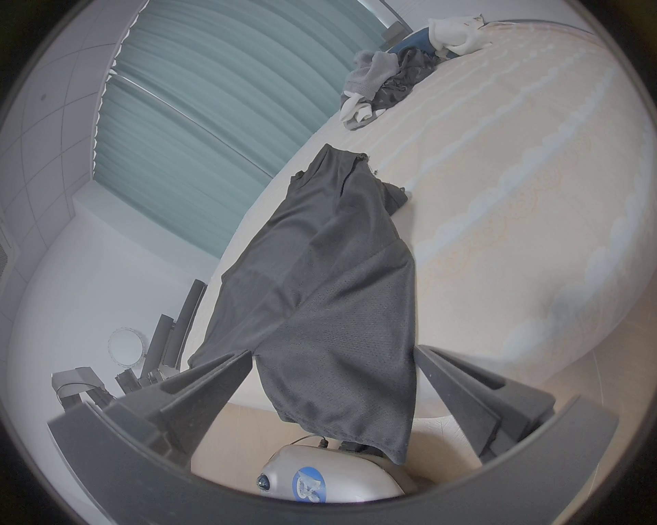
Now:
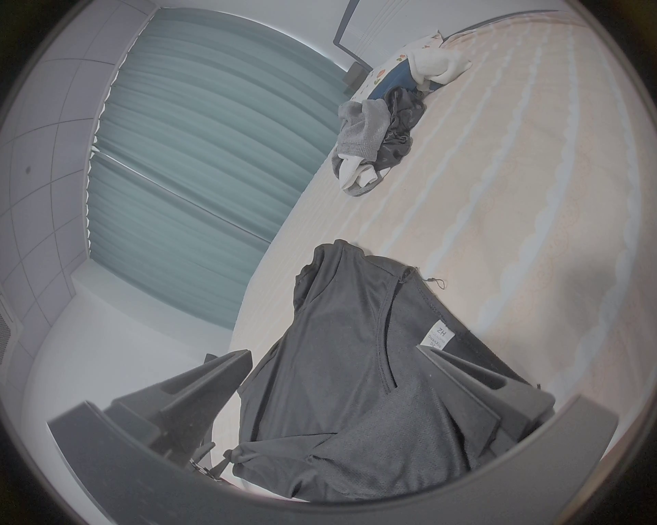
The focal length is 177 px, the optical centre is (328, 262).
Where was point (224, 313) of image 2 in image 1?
[216, 242]
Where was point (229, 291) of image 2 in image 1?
[225, 220]
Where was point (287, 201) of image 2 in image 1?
[297, 139]
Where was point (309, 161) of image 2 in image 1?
[326, 103]
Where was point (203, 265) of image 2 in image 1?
[203, 191]
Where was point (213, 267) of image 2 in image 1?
[213, 194]
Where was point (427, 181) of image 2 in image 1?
[404, 118]
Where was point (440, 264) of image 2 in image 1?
[387, 165]
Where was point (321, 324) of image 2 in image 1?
[293, 218]
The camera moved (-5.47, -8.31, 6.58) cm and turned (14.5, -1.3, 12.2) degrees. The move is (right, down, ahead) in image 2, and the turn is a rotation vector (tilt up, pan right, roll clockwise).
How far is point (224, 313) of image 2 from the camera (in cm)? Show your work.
Match in image 1: (216, 242)
Lens distortion: too large to triangulate
Depth by eye ≈ 227.8 cm
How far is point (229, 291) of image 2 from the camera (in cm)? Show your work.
Match in image 1: (225, 220)
Lens distortion: too large to triangulate
Depth by eye ≈ 208.3 cm
